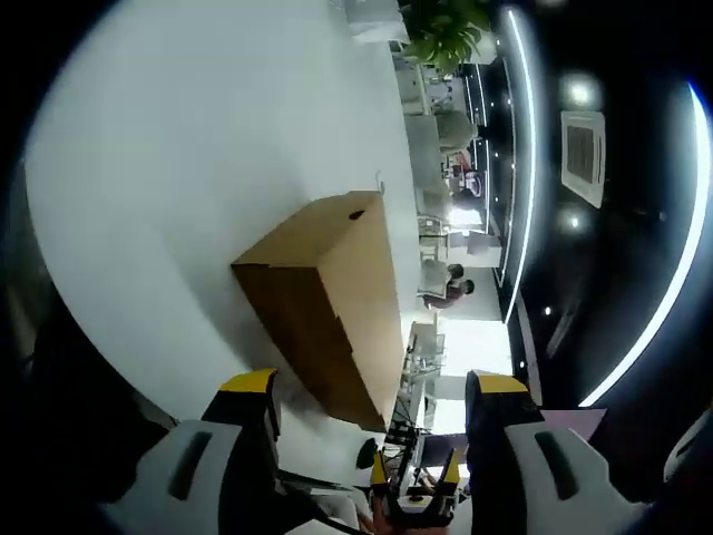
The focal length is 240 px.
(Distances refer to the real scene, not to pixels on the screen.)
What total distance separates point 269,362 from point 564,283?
13.307ft

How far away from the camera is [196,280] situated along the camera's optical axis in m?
0.14

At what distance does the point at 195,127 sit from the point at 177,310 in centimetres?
13.6

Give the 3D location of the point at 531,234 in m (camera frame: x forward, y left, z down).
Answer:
(3.816, -3.220, -0.752)

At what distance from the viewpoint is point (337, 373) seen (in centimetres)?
21.4

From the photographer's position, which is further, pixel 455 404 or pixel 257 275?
pixel 455 404

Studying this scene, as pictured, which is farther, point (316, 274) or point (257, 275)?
point (257, 275)

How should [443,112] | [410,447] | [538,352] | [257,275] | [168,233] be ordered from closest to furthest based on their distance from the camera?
1. [168,233]
2. [257,275]
3. [410,447]
4. [443,112]
5. [538,352]

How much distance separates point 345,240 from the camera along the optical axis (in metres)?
0.17

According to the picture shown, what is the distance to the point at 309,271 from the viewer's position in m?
0.14

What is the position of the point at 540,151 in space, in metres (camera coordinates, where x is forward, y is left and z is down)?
(2.790, -2.898, -2.048)

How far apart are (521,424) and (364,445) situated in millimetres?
578

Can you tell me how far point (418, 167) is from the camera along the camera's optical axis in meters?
1.26

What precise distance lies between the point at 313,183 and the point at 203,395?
0.27 metres

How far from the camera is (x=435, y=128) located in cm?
111.8

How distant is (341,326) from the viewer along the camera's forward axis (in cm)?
16.7

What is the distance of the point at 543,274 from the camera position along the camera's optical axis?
349.5cm

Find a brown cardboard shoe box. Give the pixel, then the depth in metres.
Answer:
(323, 295), 0.151 metres

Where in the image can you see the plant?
[446, 28]

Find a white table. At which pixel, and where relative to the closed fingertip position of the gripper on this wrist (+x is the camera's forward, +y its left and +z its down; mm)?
(178, 167), offset (-11, 131, -124)
